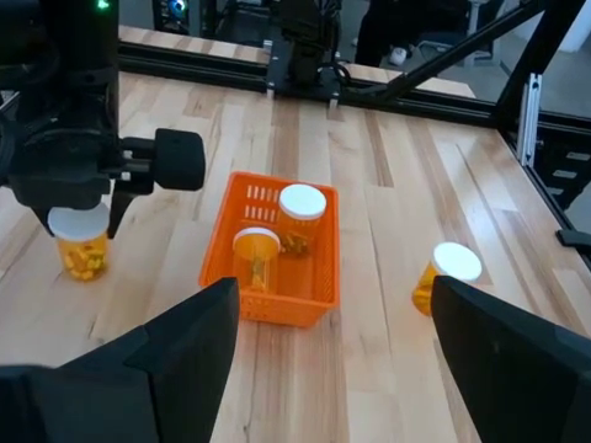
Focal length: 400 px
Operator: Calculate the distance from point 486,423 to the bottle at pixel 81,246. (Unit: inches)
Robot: About 12.7 in apart.
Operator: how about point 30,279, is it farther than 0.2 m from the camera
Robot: yep
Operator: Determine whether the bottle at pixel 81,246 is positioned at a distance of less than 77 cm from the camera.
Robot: yep
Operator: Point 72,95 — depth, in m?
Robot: 0.254 m or so.
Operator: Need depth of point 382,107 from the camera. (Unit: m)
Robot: Around 0.695 m.
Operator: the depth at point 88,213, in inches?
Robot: About 13.1 in from the camera.
